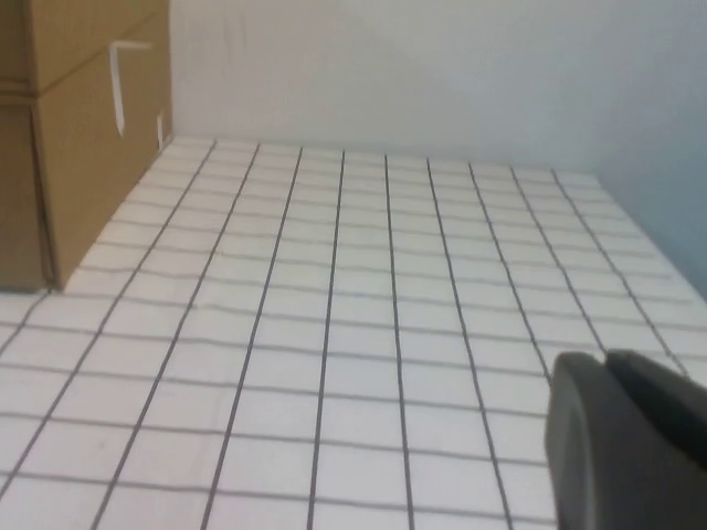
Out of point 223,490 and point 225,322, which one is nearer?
point 223,490

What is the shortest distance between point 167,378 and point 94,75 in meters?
0.230

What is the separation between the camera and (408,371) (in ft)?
1.384

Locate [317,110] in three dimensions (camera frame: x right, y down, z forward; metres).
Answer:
(-0.030, -0.177, 0.731)

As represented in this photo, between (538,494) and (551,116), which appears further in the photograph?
(551,116)

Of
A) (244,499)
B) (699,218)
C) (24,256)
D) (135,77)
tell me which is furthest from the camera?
(699,218)

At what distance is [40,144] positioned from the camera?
40.1 centimetres

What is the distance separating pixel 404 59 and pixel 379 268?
0.282 metres

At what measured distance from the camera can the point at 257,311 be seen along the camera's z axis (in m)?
0.465

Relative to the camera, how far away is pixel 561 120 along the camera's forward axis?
736 mm

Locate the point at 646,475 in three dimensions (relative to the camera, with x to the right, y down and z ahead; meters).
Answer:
(0.035, 0.024, 0.079)

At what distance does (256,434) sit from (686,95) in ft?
2.005

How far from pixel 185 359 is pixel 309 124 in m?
0.397

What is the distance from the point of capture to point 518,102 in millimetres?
726

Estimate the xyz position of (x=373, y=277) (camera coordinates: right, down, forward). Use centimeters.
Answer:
(2.3, 0.4, 51.9)

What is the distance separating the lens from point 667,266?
58.1 cm

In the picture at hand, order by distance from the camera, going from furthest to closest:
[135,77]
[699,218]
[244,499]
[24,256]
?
[699,218] > [135,77] > [24,256] > [244,499]

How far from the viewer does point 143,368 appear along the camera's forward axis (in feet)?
1.319

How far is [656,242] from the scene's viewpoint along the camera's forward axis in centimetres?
82.4

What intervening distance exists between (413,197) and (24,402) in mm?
410

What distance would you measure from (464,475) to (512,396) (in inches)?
3.05

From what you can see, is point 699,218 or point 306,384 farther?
point 699,218

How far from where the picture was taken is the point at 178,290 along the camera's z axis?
0.478 meters
